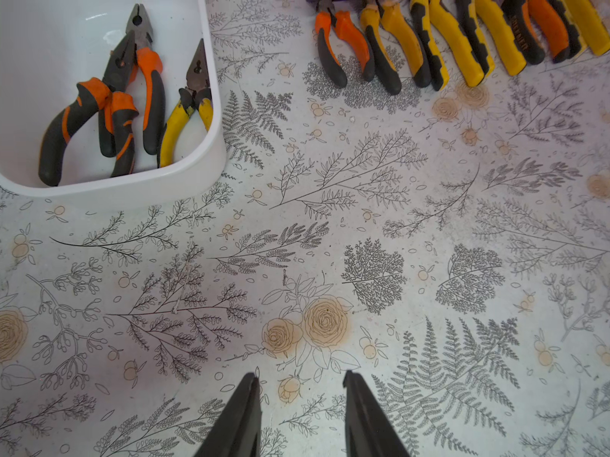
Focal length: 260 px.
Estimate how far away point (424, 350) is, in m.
0.211
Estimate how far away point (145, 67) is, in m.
0.243
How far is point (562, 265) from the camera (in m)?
0.235
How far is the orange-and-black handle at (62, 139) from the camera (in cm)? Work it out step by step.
True size ≈ 9.2 cm
Edge pixels: (39, 177), (100, 80)
Size in pixels = √((100 - 39)² + (177 - 80)²) = 115 px
Distance from the camera = focal length · true size / size in pixels = 260 · 9.2 / 115 = 20.8 cm
